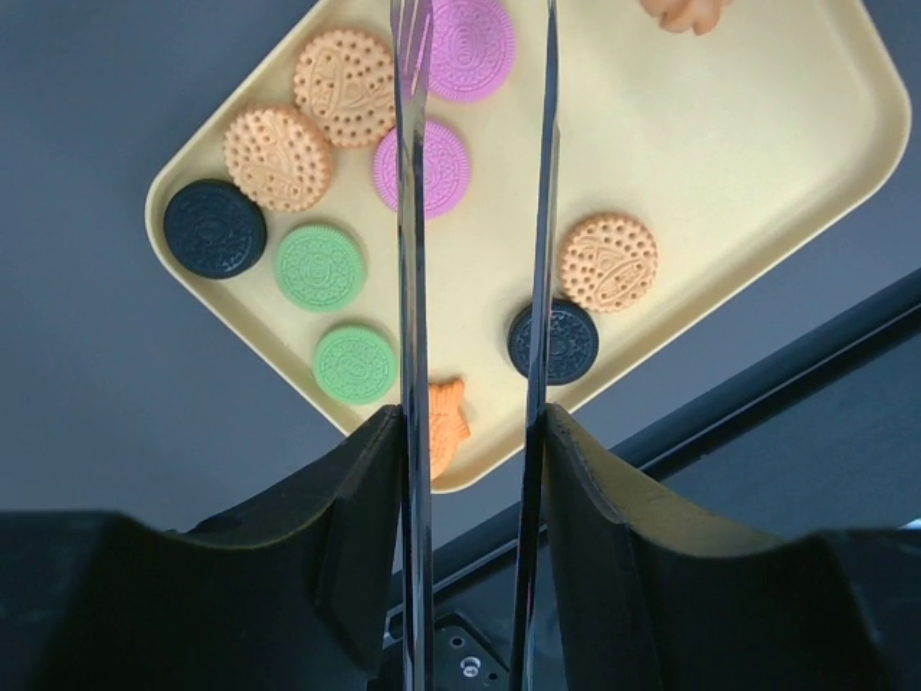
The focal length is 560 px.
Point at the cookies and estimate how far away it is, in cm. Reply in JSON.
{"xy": [320, 267], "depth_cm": 27.4}
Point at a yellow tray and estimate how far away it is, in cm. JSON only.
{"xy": [749, 159], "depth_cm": 26.4}
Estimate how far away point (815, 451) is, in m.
0.325
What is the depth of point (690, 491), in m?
0.335
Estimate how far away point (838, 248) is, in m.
0.283
